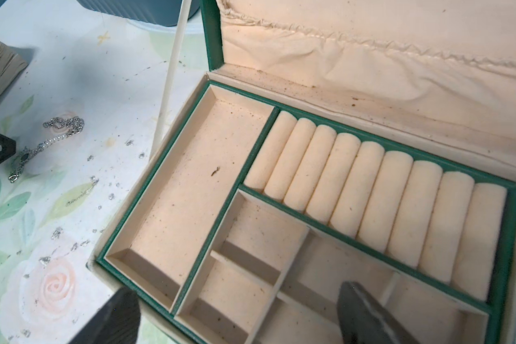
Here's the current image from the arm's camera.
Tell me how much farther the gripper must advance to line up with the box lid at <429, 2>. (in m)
About 0.116 m

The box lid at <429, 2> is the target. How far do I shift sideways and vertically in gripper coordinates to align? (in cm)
Right 11.5 cm, up 8.3 cm

